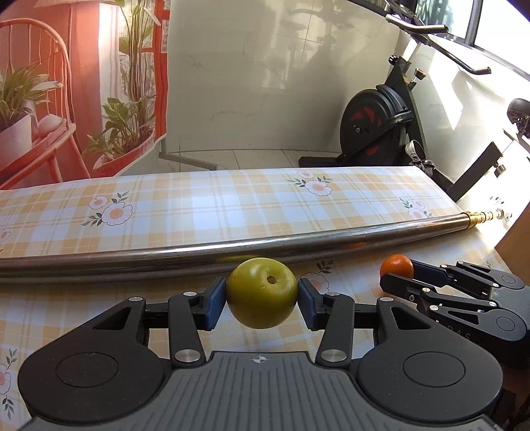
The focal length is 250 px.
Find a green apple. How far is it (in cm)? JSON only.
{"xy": [262, 292], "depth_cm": 12.9}
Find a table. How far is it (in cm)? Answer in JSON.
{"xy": [199, 206], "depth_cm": 28.3}
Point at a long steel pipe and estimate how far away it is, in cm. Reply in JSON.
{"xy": [232, 252], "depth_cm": 20.6}
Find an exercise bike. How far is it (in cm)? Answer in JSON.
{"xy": [381, 129], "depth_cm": 96.6}
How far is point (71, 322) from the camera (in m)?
0.15
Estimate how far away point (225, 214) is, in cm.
27.8
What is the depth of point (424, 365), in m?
0.05
